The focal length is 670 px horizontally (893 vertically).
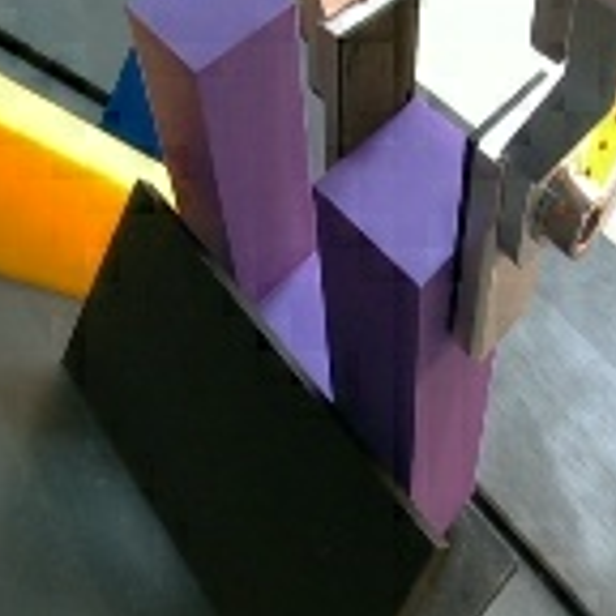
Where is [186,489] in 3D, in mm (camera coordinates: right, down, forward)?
(-31, 35, 175)

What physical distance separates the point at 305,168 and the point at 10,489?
0.101m

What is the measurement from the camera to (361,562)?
0.144 meters

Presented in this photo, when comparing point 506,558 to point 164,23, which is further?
point 506,558

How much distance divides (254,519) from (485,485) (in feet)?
0.785

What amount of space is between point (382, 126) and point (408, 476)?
6.0 centimetres

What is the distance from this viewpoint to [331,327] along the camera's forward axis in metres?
0.152

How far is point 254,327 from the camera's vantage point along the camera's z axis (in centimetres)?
16.9

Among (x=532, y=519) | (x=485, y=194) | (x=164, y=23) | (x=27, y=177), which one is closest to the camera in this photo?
(x=485, y=194)

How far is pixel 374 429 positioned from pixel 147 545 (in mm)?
61

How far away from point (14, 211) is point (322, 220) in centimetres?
12.5

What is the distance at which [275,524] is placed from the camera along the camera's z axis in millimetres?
158

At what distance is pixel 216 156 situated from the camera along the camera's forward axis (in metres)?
0.174

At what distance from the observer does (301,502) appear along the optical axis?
0.155 m

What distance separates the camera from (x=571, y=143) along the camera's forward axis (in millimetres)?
103

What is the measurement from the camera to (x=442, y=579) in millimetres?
203

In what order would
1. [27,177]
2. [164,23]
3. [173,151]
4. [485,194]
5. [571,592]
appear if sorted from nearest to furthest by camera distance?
[485,194] → [164,23] → [173,151] → [27,177] → [571,592]

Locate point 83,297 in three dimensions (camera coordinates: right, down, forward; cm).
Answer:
(-7.9, -0.2, 25.0)

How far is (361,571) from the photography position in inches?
5.66

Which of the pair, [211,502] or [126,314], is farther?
[126,314]

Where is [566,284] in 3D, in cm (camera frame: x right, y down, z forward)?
(17.7, -1.3, 44.6)

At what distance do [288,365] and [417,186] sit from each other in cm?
4.8
